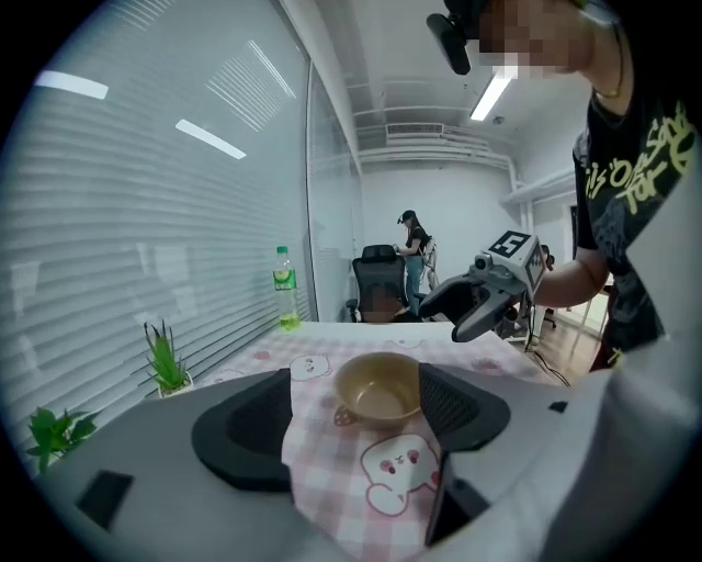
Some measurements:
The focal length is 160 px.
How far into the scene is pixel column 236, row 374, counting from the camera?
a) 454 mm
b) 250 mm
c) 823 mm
b) 250 mm
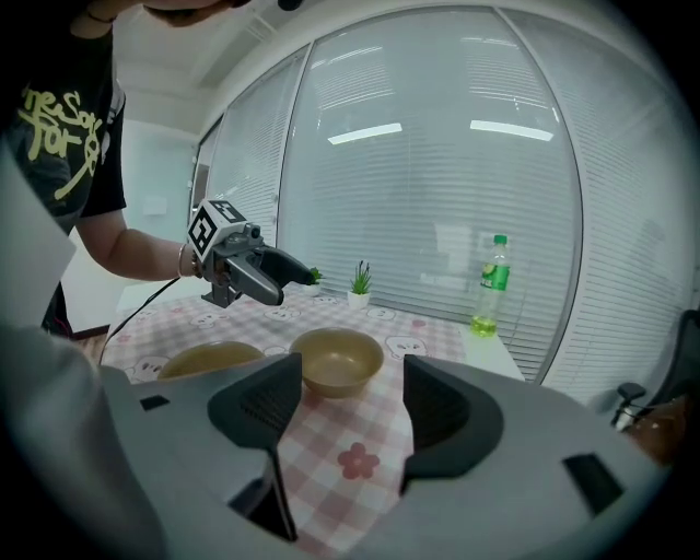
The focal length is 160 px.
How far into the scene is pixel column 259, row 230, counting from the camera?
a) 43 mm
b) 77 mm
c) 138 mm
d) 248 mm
d) 248 mm
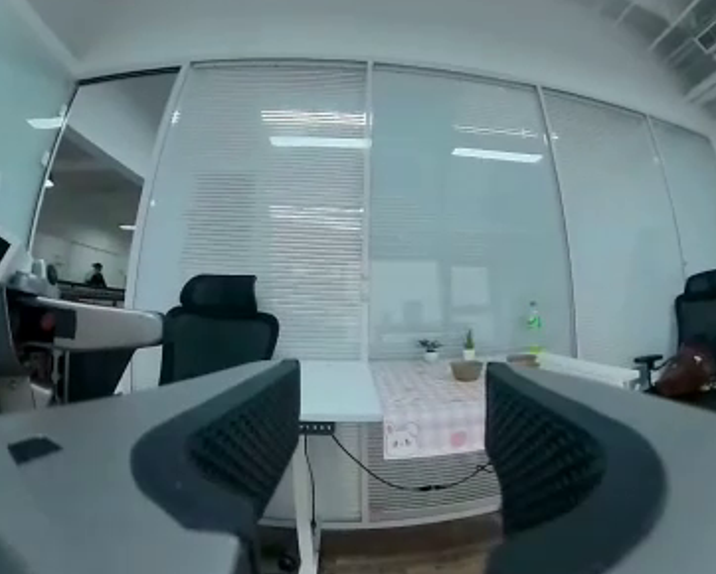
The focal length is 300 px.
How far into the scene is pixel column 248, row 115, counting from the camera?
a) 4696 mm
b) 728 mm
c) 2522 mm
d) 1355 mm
d) 1355 mm
